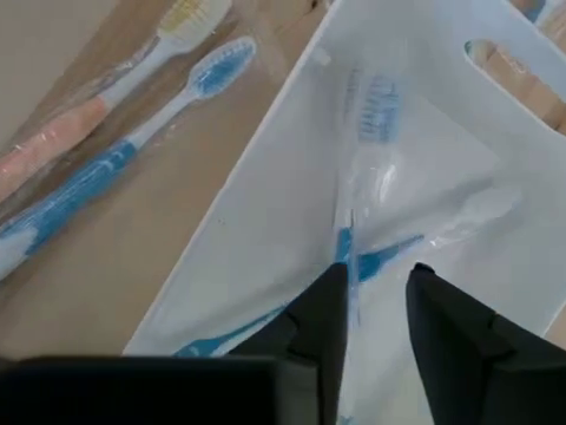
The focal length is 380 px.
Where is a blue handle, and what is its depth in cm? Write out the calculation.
Pixel: (47, 216)
Endpoints: (31, 228), (131, 144)
Size in pixels = √((131 - 31)² + (228 - 144)²) = 131 px
Actual size ≈ 5.3 cm
Depth = focal length × actual size / size in pixels = 380 × 5.3 / 131 = 15.4 cm
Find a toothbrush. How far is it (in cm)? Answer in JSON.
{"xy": [18, 240], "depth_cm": 15.4}
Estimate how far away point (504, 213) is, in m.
0.194
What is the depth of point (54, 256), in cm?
15.9
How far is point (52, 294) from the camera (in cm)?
16.2
